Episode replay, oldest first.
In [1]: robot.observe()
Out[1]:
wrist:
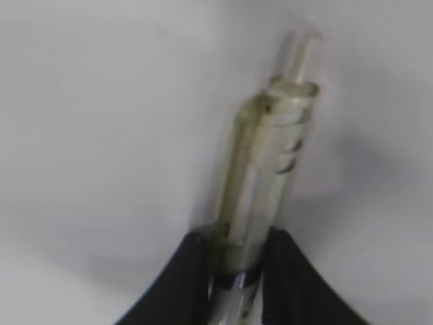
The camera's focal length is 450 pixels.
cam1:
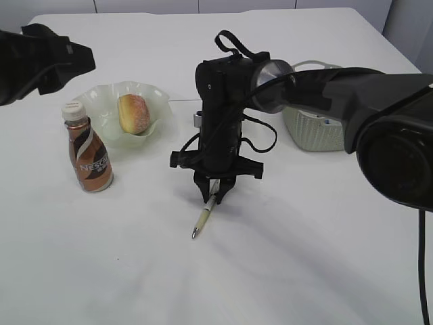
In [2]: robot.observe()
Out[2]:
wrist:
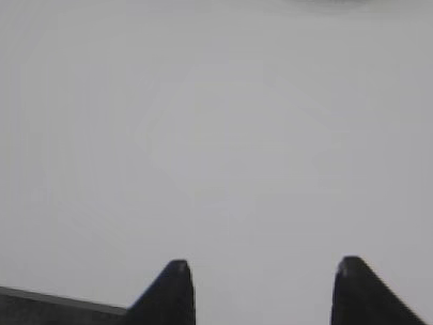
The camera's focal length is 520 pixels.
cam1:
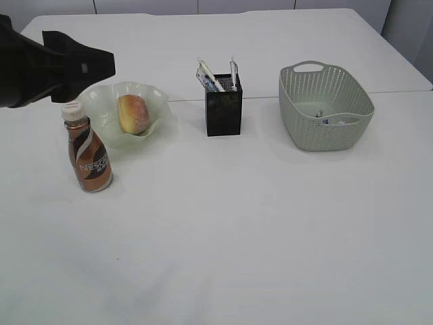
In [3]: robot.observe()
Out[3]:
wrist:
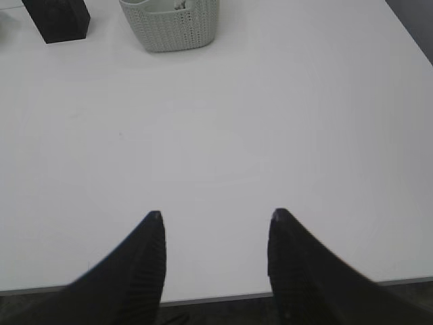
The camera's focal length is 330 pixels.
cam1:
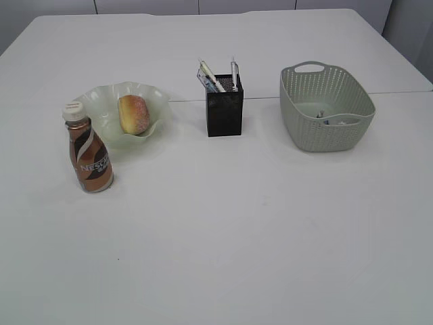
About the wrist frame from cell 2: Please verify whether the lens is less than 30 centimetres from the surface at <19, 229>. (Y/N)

N

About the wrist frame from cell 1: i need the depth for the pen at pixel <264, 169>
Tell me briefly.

I'd say 10.2 centimetres.

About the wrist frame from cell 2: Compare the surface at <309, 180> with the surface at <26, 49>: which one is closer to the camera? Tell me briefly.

The closer one is the surface at <309, 180>.

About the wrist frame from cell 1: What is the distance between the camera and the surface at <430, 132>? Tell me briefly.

Approximately 10.0 centimetres.

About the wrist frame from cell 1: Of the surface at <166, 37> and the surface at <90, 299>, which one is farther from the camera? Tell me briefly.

Farther: the surface at <90, 299>

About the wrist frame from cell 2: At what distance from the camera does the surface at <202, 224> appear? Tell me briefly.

That's 39.5 centimetres.

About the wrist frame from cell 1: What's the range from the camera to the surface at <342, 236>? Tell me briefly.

11.4 centimetres or so.

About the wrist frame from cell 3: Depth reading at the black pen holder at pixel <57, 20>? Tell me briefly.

56.7 centimetres.

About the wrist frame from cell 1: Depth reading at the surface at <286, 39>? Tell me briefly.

It's about 9.6 centimetres away.

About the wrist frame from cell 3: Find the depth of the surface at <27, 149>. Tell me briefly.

Depth: 44.7 centimetres.

